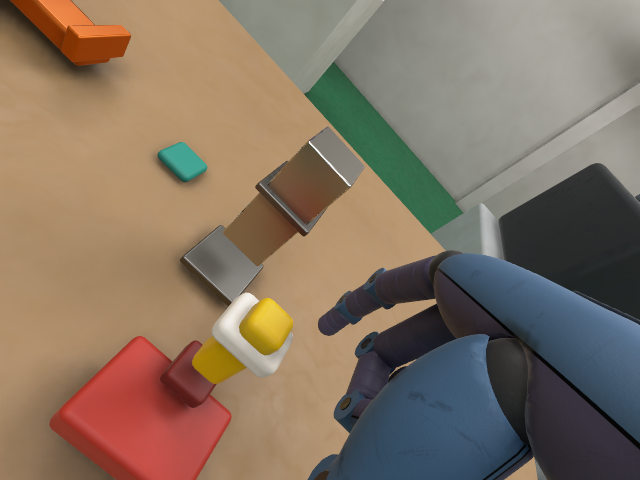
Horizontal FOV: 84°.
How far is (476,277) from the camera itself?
104 millimetres

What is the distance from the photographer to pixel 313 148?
279mm

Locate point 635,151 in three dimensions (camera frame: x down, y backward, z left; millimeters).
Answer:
(-801, -3225, -2854)

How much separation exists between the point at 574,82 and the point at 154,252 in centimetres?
390.9

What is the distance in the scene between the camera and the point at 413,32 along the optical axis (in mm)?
3338

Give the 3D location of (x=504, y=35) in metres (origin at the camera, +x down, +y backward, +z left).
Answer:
(-1.792, -3.124, -1.617)

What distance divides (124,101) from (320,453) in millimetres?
485

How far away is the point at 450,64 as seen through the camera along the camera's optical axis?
336.7 cm

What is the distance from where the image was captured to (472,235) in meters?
2.17

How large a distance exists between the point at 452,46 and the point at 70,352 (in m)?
3.82

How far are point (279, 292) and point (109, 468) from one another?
25.9 cm

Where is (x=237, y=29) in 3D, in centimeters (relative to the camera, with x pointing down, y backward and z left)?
(-46.3, -78.4, 18.2)

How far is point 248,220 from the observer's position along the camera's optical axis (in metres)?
0.34

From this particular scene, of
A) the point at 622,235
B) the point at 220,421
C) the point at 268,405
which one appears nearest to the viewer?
the point at 220,421

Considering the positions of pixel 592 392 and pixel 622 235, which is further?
pixel 622 235

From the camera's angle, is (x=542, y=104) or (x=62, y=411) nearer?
(x=62, y=411)

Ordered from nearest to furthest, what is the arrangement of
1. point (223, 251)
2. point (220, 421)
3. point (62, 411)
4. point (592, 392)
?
point (592, 392) < point (62, 411) < point (220, 421) < point (223, 251)

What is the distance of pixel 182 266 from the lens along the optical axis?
0.39 meters

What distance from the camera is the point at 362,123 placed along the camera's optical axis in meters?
3.31

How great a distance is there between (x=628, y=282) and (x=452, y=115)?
2533 millimetres

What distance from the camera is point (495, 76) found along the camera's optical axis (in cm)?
329.5

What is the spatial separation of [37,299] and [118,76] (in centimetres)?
32.7

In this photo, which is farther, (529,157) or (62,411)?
(529,157)
